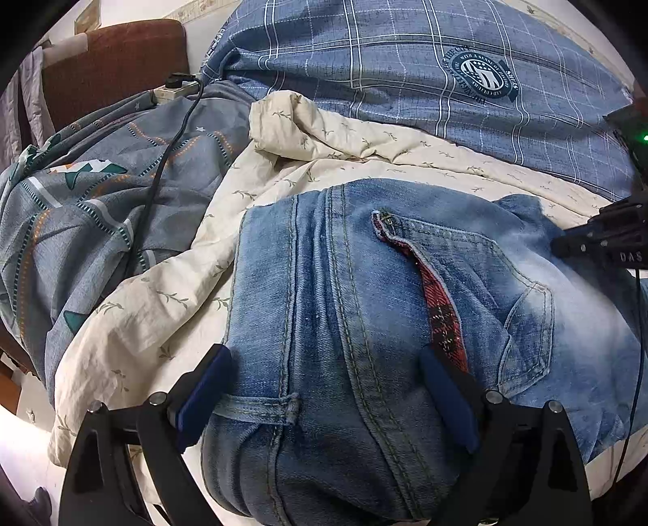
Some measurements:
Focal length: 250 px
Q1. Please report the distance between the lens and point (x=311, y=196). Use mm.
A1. 149mm

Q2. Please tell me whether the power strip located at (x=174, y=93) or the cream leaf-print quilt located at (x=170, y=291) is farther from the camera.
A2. the power strip

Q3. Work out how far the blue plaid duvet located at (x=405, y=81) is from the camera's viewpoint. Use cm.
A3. 28.9cm

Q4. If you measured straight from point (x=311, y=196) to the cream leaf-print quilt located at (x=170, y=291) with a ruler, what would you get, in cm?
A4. 11.5cm

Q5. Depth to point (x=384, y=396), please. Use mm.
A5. 89mm

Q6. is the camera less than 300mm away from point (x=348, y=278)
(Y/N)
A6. Y

